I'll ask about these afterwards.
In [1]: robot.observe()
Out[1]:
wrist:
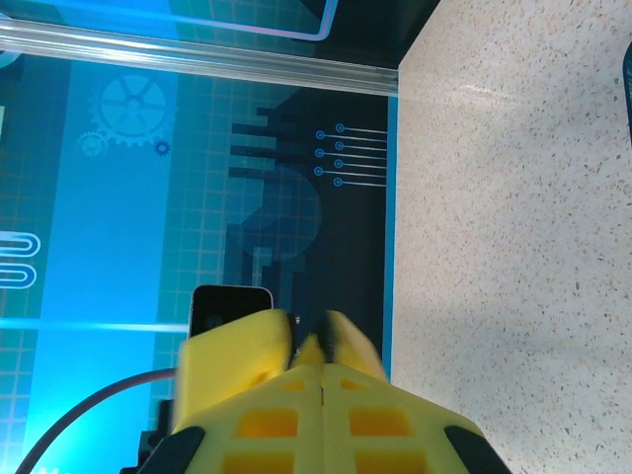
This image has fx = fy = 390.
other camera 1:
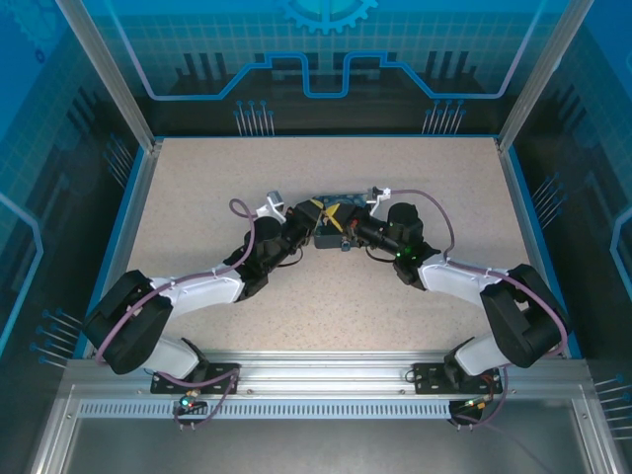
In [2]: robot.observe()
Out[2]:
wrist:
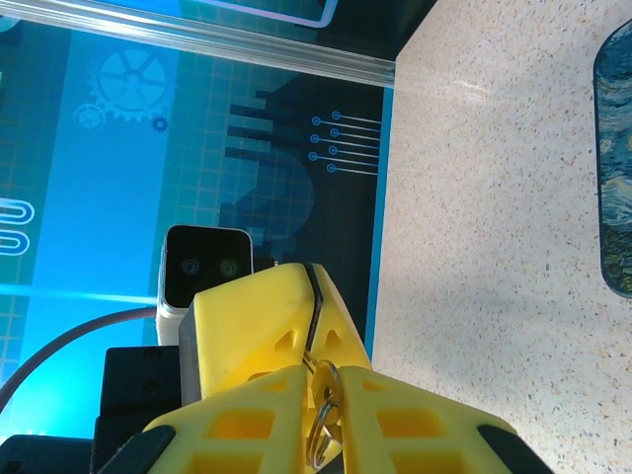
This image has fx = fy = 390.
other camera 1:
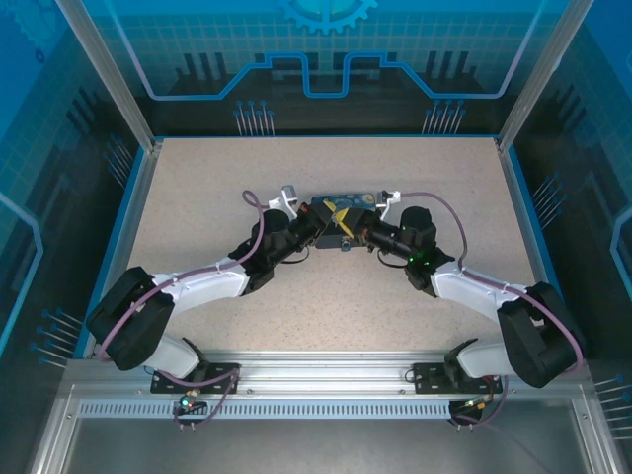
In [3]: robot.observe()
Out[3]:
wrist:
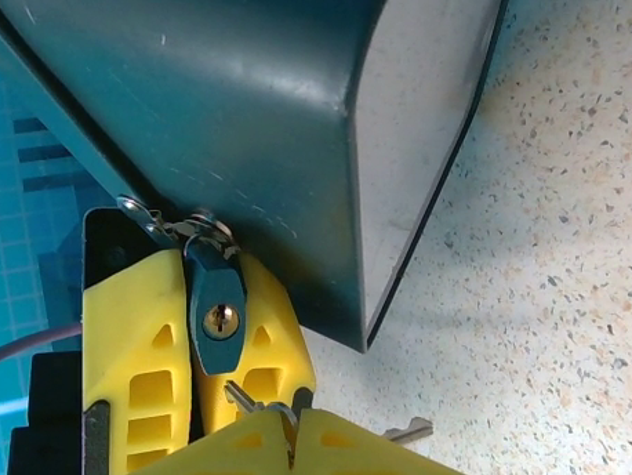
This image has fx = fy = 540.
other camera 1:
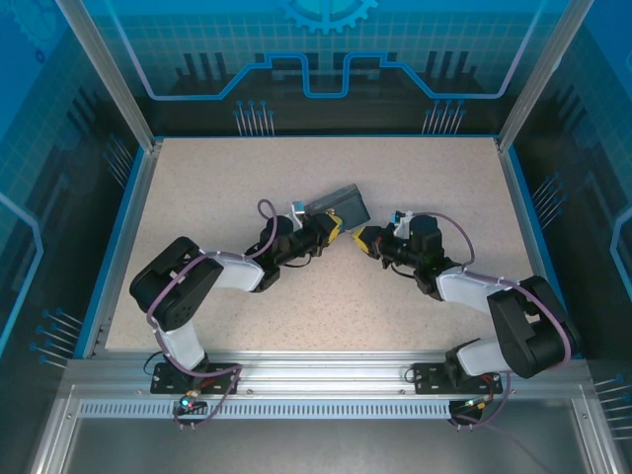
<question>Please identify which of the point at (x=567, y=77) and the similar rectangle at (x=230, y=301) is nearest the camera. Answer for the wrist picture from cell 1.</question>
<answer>That would be the similar rectangle at (x=230, y=301).</answer>
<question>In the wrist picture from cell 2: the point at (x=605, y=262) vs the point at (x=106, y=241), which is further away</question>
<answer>The farther one is the point at (x=106, y=241).</answer>
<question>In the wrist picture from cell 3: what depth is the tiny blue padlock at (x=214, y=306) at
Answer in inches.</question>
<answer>Somewhere near 4.7 in.</answer>
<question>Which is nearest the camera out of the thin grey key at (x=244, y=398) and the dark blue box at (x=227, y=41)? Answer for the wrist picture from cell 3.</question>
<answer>That's the dark blue box.</answer>
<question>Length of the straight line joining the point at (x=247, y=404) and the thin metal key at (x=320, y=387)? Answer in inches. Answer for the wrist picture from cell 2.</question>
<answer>It's about 0.9 in.</answer>
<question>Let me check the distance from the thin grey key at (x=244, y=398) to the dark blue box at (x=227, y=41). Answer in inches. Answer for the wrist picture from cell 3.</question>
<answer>Approximately 3.5 in.</answer>
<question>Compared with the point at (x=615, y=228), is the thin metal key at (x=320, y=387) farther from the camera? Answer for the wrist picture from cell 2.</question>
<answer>nope</answer>
